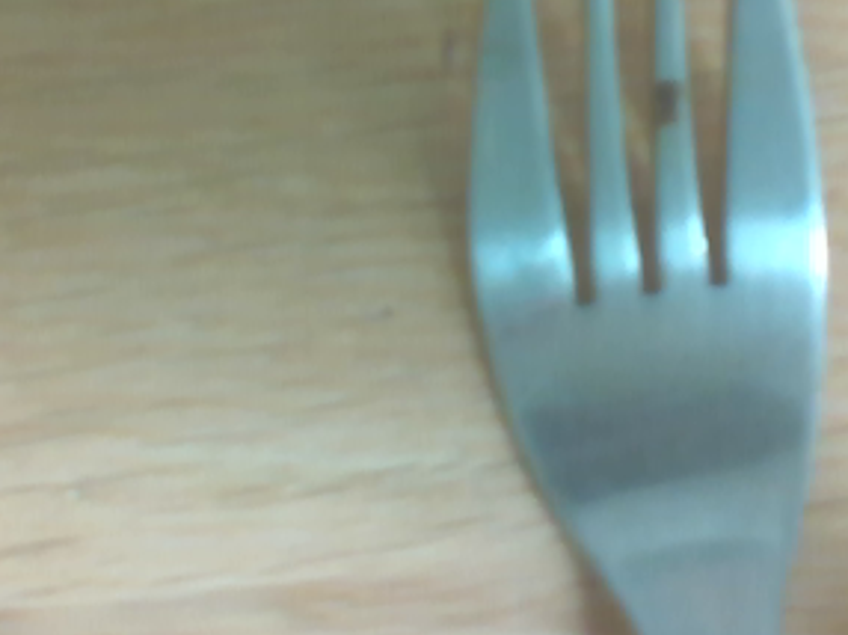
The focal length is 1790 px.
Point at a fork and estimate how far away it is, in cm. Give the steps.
Location: (659, 396)
Edge pixels: (495, 376), (822, 340)
Span in the image = √((822 - 495)² + (376 - 340)²) = 329 px
Actual span ≈ 2.9 cm
Distance = focal length · actual span / span in the image = 1790 · 2.9 / 329 = 15.8 cm
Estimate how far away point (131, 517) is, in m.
0.16
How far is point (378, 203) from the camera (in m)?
0.16
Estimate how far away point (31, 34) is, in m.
0.16
